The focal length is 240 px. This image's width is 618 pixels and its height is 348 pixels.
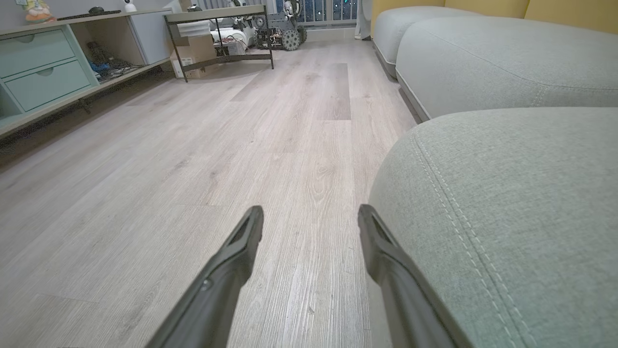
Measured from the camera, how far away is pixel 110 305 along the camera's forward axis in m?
0.491

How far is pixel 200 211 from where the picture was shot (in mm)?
696

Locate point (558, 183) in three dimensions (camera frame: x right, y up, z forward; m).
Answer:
(0.182, -0.006, 0.172)

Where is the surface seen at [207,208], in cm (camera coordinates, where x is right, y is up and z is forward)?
(-29.5, -9.6, 70.8)

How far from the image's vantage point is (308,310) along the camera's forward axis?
0.456 metres

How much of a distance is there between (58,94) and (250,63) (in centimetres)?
145.0

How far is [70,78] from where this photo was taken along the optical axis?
1.223 m

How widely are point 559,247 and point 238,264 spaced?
0.178 metres

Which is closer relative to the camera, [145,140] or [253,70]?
[145,140]

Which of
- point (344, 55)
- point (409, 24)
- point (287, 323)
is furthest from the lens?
point (344, 55)

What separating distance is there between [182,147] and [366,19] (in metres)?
2.742

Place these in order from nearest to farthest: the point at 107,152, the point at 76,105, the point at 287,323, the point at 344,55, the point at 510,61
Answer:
the point at 287,323 → the point at 510,61 → the point at 107,152 → the point at 76,105 → the point at 344,55

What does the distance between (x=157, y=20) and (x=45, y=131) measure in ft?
3.428

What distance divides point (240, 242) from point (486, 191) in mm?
189

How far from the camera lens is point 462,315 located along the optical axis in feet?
0.447

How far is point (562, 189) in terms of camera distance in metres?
0.168

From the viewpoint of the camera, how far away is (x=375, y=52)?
7.429ft

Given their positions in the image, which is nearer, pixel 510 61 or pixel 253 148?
pixel 510 61

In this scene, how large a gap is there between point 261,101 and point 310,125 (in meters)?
0.465

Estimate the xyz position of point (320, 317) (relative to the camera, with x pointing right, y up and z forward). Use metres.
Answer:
(0.021, -0.261, 0.444)

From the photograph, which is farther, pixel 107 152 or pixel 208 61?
pixel 208 61

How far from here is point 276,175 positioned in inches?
31.89

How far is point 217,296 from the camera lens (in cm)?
7.6
